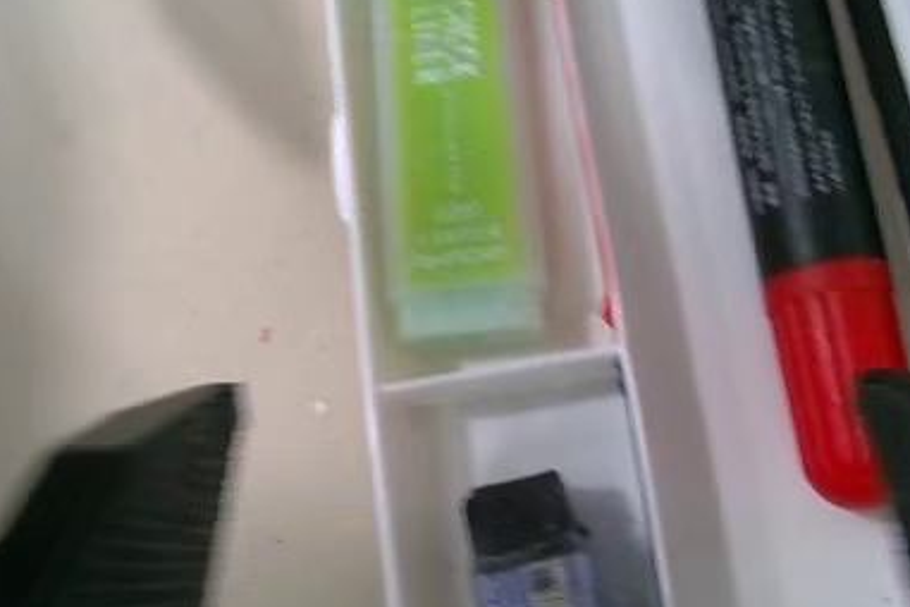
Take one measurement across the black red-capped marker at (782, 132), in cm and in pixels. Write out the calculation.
Physical size ~ 1.8 cm
Opposite edges: (733, 143), (854, 118)
Size in the image = sqrt((854 - 733)**2 + (143 - 118)**2) = 124 px
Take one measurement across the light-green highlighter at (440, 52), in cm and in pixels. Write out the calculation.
Physical size ~ 2.3 cm
Opposite edges: (372, 58), (505, 47)
Size in the image = sqrt((505 - 372)**2 + (58 - 47)**2) = 133 px
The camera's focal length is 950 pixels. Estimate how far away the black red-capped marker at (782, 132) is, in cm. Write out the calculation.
Depth = focal length * physical size / size in the image = 950 * 1.8 / 124 = 13.8 cm
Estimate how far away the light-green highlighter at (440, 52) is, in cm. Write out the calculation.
Depth = focal length * physical size / size in the image = 950 * 2.3 / 133 = 16.4 cm
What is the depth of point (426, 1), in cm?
15.9
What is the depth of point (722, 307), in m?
0.158
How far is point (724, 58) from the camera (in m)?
0.155
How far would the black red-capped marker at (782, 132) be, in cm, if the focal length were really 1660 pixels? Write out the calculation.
Depth = focal length * physical size / size in the image = 1660 * 1.8 / 124 = 24.1 cm
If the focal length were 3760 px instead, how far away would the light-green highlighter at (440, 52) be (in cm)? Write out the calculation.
Depth = focal length * physical size / size in the image = 3760 * 2.3 / 133 = 65.0 cm
